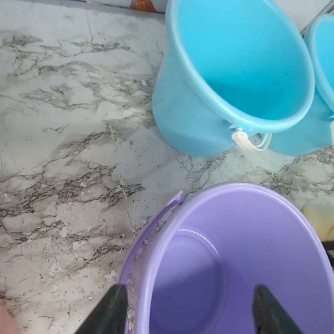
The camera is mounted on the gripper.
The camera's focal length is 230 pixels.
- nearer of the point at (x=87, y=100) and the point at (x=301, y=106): the point at (x=301, y=106)
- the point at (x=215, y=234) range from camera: 34.0 cm
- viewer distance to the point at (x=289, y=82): 30.8 cm
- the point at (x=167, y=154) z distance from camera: 39.5 cm
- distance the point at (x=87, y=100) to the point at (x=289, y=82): 30.5 cm
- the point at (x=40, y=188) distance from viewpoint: 32.3 cm
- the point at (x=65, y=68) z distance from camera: 38.0 cm
